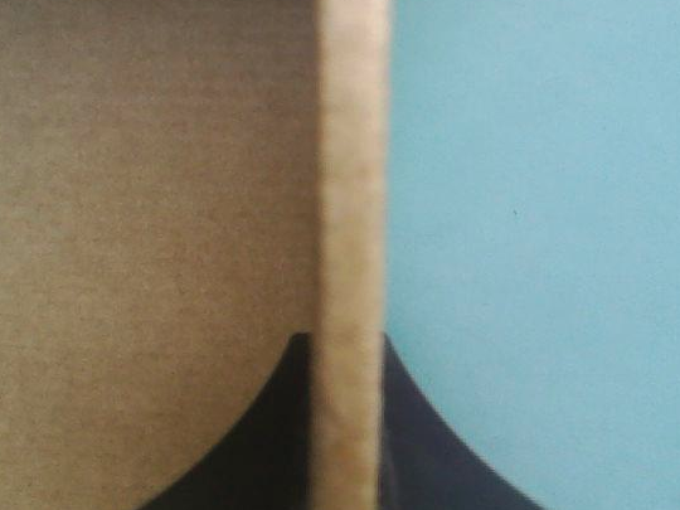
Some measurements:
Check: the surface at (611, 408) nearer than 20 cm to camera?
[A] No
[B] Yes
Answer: A
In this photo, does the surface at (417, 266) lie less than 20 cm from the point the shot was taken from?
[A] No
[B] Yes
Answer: A
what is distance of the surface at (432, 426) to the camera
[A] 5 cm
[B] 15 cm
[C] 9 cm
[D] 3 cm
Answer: C
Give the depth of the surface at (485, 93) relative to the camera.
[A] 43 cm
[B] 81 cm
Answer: A
